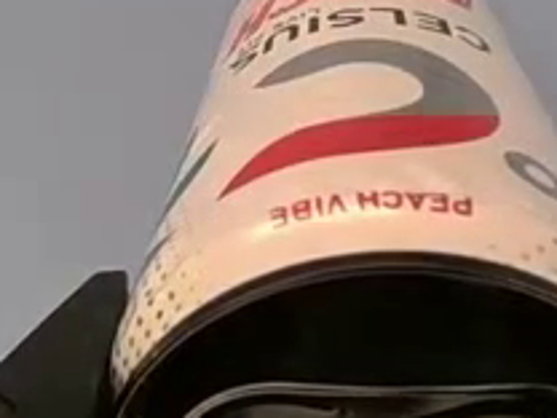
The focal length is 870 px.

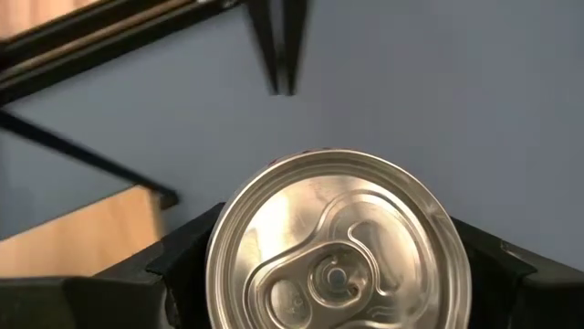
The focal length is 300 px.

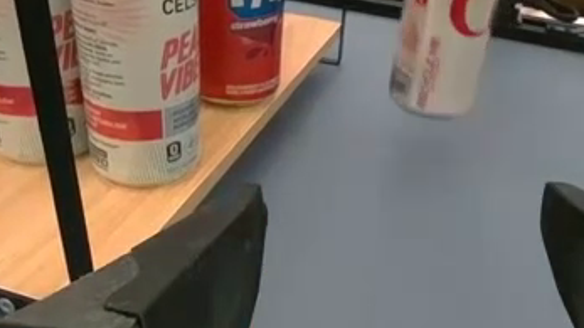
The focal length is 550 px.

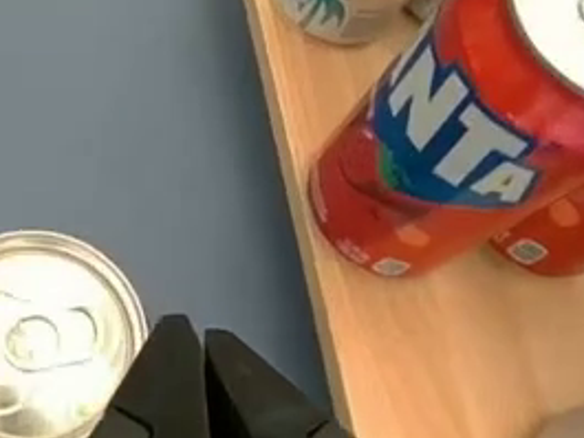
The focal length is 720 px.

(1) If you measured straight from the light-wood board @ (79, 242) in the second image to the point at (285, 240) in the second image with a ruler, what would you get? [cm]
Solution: I get 22.2 centimeters.
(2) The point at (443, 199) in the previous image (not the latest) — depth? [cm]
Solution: It's roughly 39.9 centimeters from the lens.
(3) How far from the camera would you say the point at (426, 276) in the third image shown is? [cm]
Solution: 32.8 centimeters, roughly.
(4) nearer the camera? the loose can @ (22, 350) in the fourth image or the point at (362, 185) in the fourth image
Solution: The loose can @ (22, 350) in the fourth image is in front.
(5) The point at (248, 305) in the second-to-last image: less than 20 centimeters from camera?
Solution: Yes.
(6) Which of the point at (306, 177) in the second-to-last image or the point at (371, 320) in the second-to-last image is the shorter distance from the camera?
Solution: The point at (371, 320) in the second-to-last image, by the look of it.
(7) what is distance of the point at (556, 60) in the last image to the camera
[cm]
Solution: Maybe 18.9 centimeters.
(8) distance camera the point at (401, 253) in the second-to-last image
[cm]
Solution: That's 34.6 centimeters.
